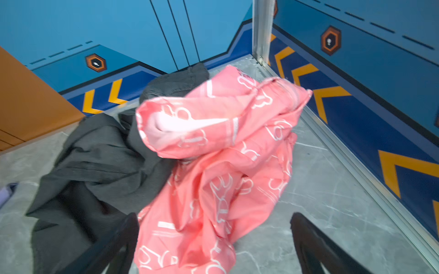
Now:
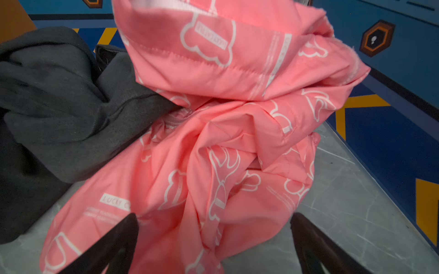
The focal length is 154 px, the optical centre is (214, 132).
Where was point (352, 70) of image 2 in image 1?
[292, 105]
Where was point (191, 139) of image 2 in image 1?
[197, 179]
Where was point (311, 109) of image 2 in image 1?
[271, 136]
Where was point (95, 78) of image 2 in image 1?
[125, 139]
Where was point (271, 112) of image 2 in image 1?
[242, 151]
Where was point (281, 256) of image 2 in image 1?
[273, 231]
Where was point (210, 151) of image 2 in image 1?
[210, 183]
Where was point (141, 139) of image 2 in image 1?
[168, 181]
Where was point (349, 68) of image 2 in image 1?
[289, 106]
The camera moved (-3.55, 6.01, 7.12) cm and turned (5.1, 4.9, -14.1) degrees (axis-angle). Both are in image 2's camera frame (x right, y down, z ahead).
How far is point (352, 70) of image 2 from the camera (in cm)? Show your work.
In image 1: (292, 105)
Lens distortion: small
With the camera's turn undone = (292, 105) rotated by (-5.1, -4.9, 14.1) degrees = (278, 137)
Shift in x = 278 − 352 = -74 px
Pixels from centre = 278 − 214 = 64 px
Depth = (focal length × move right − pixels from centre × move ahead) / shift = (154 × (-3.55) − 64 × 7.12) / (-74) = (-546.7 − 455.68) / (-74) = -1002.38 / (-74) = 13.5 cm
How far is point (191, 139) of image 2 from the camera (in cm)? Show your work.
In image 1: (197, 179)
Lens distortion: small
With the camera's turn undone = (197, 179) rotated by (-5.1, -4.9, 14.1) degrees = (170, 188)
Shift in y = 188 − 139 = 49 px
Pixels from centre = 188 − 132 = 56 px
Depth = (focal length × move down − pixels from centre × move ahead) / shift = (154 × 6.01 − 56 × 7.12) / 49 = (925.54 − 398.72) / 49 = 526.82 / 49 = 10.8 cm
